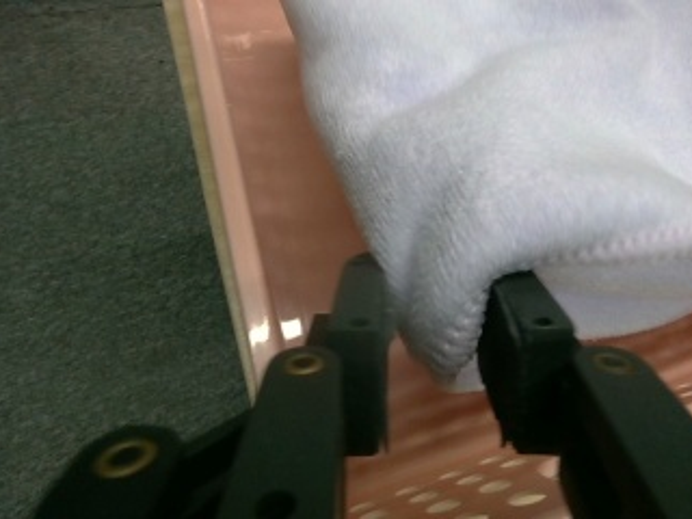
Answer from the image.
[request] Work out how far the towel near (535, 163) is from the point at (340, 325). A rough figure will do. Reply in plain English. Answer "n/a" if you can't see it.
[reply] The vector from the towel near (535, 163) to the point at (340, 325) has a length of 2 inches.
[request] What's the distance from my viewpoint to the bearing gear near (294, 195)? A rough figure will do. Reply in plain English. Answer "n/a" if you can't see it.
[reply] n/a
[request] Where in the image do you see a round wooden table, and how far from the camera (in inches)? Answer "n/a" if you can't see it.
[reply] n/a
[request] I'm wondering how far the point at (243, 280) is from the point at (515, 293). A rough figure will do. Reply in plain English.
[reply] The 3D distance between the point at (515, 293) and the point at (243, 280) comes to 2 inches.
